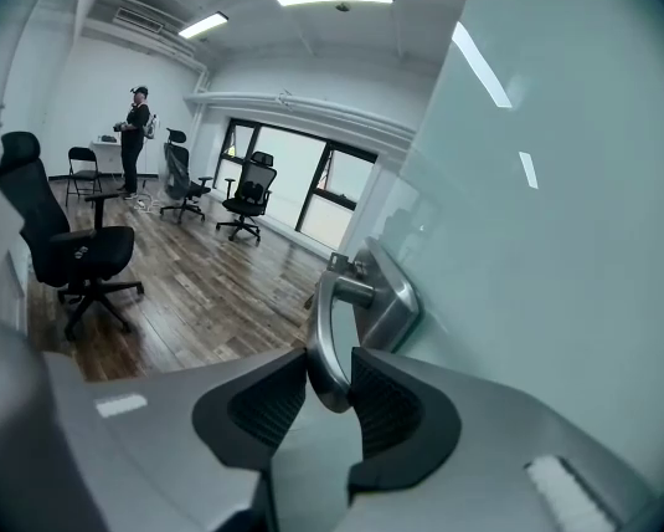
What's the camera depth reading for the metal plate located at (399, 295), in metres?
Answer: 0.13 m.
Estimate, in the real 3D scene, the distance from the point at (339, 159) to the point at (288, 98). Give it in metres.
Answer: 1.09 m.
Based on this photo, what's the distance between the point at (302, 136) and the point at (235, 281), in metres?
Answer: 2.41 m.
nearer the camera? the point at (288, 98) or the point at (339, 159)
Answer: The point at (288, 98).
